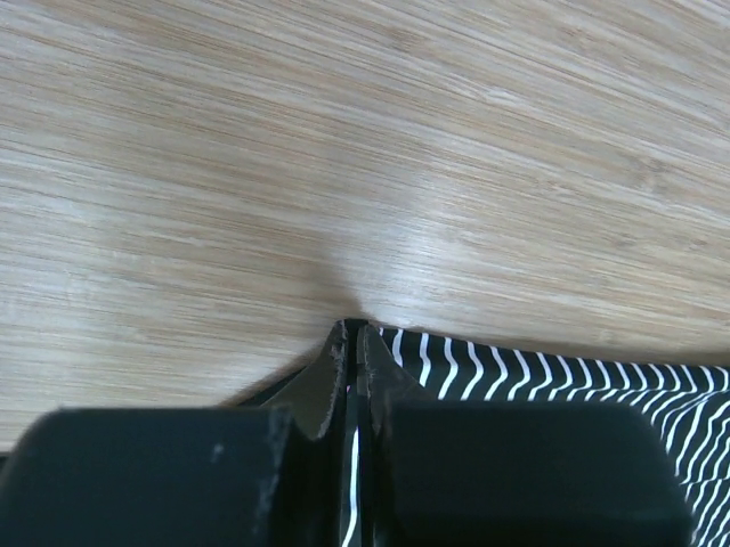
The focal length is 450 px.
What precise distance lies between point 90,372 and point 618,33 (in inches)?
7.75

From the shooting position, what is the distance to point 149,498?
0.098 ft

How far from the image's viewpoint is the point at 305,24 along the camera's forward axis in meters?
0.118

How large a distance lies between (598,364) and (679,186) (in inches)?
2.98

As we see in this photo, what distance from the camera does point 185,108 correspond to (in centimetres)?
11.9

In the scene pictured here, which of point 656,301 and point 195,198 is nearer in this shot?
point 195,198

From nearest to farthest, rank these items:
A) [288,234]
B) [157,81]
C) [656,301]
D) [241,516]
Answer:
[241,516] → [157,81] → [288,234] → [656,301]

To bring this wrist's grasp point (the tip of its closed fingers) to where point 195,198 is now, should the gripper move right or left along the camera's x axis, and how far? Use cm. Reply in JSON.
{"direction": "left", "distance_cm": 4.6}

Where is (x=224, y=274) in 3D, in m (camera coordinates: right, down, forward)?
(-0.044, -0.001, 0.138)

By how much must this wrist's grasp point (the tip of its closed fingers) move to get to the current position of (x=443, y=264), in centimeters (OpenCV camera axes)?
(3.0, -2.2, 0.5)

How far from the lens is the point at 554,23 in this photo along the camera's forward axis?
0.437 ft

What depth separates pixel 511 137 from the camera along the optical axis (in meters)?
0.143

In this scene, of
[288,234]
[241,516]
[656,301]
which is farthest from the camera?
[656,301]

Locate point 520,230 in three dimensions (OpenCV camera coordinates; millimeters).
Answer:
(54, -16, 156)

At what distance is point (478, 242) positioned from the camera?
0.506 feet

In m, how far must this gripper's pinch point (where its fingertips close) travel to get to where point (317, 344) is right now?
0.015

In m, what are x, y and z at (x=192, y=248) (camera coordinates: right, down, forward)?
(-0.052, -0.008, 0.133)

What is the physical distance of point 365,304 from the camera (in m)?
0.153

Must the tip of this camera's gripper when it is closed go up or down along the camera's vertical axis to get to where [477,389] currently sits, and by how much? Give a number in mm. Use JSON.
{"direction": "down", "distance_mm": 24}

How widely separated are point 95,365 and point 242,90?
9.5 centimetres

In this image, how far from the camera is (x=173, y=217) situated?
0.421 ft

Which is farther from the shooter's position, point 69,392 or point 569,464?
point 69,392

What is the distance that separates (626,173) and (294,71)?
0.120 metres

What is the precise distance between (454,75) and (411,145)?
0.077 feet

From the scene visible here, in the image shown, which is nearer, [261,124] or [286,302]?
[261,124]

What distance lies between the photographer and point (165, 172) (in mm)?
124

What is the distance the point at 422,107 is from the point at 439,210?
32 mm
